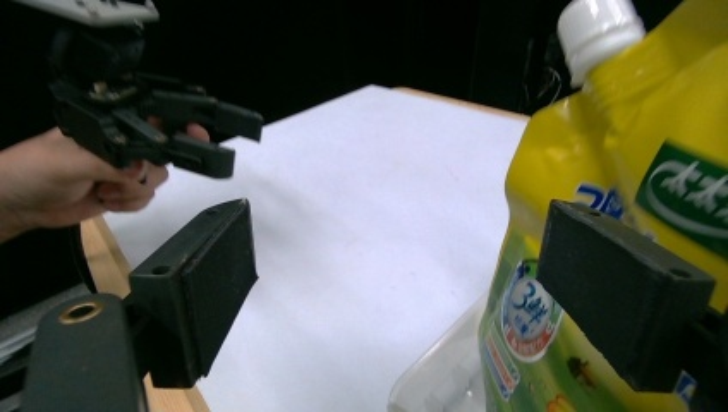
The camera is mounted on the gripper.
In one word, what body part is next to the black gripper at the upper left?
Hand
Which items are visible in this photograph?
A yellow pouch, a clear plastic container, black grippers and a hand
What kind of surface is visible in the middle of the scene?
A white tabletop
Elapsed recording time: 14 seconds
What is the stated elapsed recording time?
14 seconds
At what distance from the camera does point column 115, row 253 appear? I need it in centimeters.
The camera is 37 cm from point column 115, row 253.
